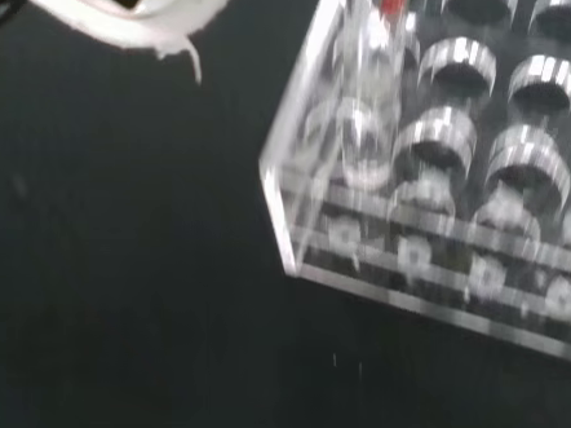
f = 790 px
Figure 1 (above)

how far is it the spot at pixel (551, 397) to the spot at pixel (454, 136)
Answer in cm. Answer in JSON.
{"answer_cm": 9.4}

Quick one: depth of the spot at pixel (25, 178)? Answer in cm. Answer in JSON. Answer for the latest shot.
{"answer_cm": 29.8}

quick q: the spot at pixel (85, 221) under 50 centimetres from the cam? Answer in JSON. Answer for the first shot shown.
{"answer": true}

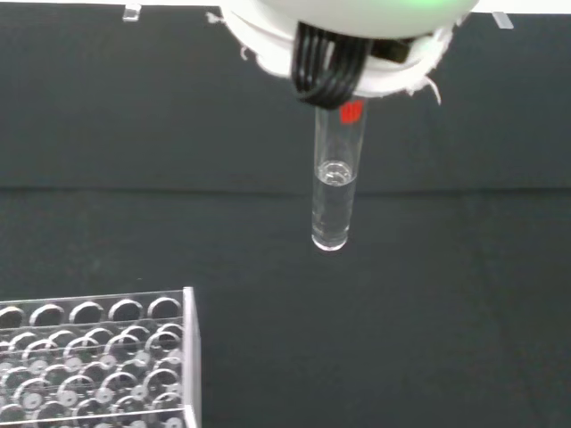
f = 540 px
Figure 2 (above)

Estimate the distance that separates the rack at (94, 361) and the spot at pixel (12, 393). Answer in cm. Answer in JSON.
{"answer_cm": 5.7}

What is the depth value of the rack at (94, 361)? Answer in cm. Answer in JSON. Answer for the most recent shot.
{"answer_cm": 40.4}

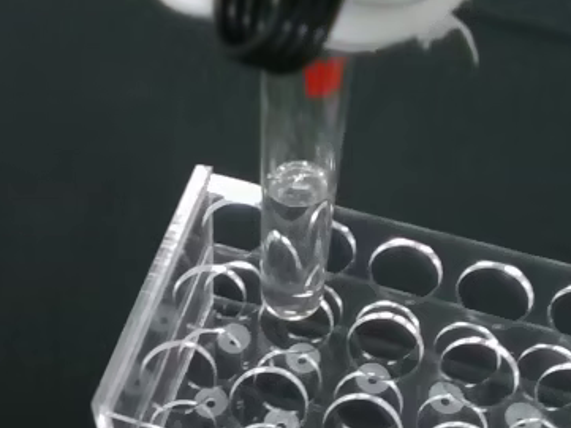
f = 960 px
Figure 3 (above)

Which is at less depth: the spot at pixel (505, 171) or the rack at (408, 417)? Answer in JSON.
{"answer": "rack at (408, 417)"}

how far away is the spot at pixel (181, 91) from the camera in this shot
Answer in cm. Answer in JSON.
{"answer_cm": 39.6}

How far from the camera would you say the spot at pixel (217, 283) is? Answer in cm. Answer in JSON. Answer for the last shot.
{"answer_cm": 33.6}

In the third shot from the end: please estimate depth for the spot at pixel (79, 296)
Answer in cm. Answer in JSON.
{"answer_cm": 27.8}

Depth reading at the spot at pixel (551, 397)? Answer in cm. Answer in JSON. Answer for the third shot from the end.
{"answer_cm": 25.1}

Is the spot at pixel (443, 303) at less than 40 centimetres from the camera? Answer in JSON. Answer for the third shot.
{"answer": true}

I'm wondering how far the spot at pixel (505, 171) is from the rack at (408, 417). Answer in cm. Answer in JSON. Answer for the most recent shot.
{"answer_cm": 11.5}

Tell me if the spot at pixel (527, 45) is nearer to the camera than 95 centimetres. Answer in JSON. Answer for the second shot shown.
{"answer": true}

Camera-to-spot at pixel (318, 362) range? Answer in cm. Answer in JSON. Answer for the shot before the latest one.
{"answer_cm": 41.4}

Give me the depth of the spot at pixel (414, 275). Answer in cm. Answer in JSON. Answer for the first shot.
{"answer_cm": 26.9}

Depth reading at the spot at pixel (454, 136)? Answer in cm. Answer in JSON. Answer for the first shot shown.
{"answer_cm": 28.5}

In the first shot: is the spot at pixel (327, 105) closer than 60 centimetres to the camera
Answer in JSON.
{"answer": true}

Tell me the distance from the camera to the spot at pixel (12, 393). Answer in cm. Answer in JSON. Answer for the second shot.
{"answer_cm": 38.4}

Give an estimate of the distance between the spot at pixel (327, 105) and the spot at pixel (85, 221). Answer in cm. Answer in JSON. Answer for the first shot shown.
{"answer_cm": 10.4}

